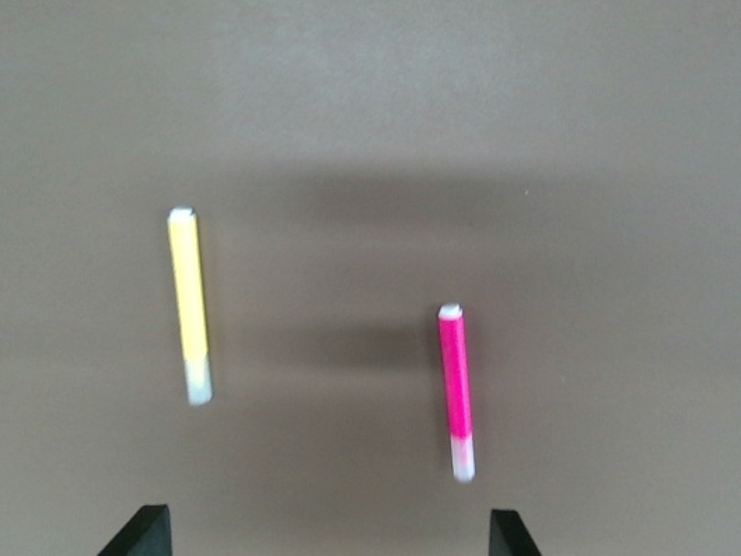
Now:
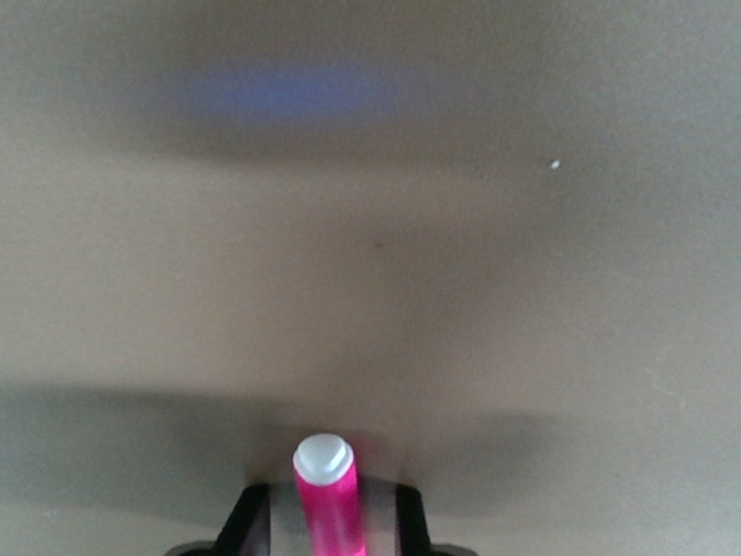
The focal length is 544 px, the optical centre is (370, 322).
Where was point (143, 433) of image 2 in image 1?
[374, 309]
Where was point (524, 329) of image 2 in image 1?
[522, 252]
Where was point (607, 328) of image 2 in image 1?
[553, 250]
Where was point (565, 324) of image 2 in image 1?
[537, 249]
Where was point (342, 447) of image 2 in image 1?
[455, 307]
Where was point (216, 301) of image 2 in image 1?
[409, 247]
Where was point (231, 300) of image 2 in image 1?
[415, 246]
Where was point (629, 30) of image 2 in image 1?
[541, 149]
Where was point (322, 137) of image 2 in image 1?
[449, 186]
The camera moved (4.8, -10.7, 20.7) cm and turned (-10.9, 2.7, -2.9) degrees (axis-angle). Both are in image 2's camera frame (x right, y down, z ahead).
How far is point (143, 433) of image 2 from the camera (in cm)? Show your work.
Match in image 1: (374, 309)
Lens distortion: small
Corrected for the turn = (374, 309) rotated by (10.9, -2.7, 2.9) degrees = (351, 203)
Shift in y = 203 - 433 = -230 px
Pixels from centre = 203 - 322 = -119 px
Depth = (focal length · move down - pixels from centre · move ahead) / shift = (544 · (-10.7) - (-119) · 20.7) / (-230) = (-5820.8 - (-2463.3)) / (-230) = -3357.5 / (-230) = 14.6 cm
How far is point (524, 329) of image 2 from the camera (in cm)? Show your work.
Match in image 1: (522, 252)
Lens distortion: small
Corrected for the turn = (522, 252) rotated by (10.9, -2.7, 2.9) degrees = (507, 152)
Shift in y = 152 - 329 = -177 px
Pixels from centre = 152 - 322 = -170 px
Depth = (focal length · move down - pixels from centre · move ahead) / shift = (544 · (-10.7) - (-170) · 20.7) / (-177) = (-5820.8 - (-3519)) / (-177) = -2301.8 / (-177) = 13.0 cm
